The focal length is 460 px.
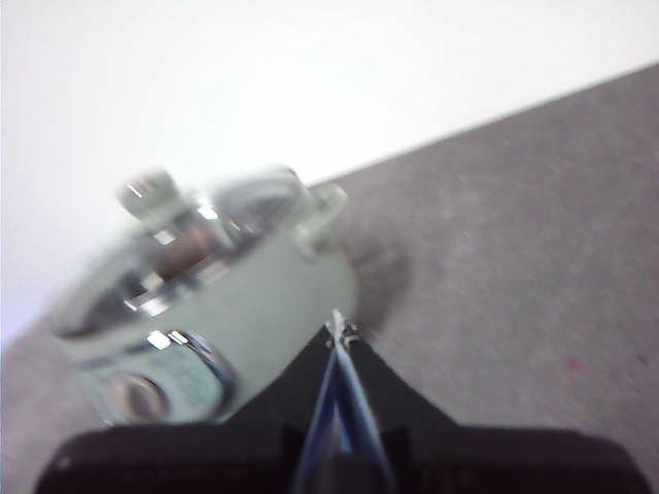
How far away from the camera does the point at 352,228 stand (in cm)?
62.4

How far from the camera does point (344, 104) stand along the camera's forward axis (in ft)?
2.560

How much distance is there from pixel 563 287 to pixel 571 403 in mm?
108

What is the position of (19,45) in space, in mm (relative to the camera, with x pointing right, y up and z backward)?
(-568, 357, -824)

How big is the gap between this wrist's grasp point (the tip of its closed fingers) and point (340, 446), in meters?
0.160

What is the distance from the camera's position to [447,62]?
0.707 m

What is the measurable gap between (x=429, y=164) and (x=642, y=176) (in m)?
0.310

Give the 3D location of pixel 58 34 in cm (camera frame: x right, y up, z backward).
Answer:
(-48.3, 36.5, -80.2)

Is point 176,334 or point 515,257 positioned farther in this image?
point 515,257

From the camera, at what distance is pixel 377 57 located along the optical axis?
2.381ft

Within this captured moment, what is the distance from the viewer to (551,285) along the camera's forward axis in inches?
14.24

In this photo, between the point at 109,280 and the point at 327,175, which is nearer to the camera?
the point at 109,280

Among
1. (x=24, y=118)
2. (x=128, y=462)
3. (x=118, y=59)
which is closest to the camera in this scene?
(x=128, y=462)

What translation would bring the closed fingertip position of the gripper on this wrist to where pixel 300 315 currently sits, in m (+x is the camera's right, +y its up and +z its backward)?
(-0.028, -0.026, -0.212)

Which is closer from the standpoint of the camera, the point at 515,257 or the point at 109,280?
the point at 515,257

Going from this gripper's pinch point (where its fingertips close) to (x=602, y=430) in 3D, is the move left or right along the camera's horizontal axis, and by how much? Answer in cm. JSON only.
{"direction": "right", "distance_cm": 14.2}

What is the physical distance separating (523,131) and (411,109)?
18.8 centimetres

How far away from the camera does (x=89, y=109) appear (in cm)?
88.2

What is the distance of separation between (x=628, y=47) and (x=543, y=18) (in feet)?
0.409

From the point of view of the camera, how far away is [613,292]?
12.90 inches

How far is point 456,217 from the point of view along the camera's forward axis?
0.525 metres

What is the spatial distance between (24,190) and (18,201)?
39 mm

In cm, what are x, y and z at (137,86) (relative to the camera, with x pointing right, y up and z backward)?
(-35.9, 28.5, -83.7)

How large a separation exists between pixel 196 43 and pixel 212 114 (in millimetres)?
121

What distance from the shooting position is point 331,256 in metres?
0.383

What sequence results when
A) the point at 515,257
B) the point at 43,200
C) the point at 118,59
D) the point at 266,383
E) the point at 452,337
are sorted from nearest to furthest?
the point at 266,383 → the point at 452,337 → the point at 515,257 → the point at 118,59 → the point at 43,200

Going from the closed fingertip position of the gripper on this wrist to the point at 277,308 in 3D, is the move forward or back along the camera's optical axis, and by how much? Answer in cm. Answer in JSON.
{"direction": "forward", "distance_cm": 20.0}
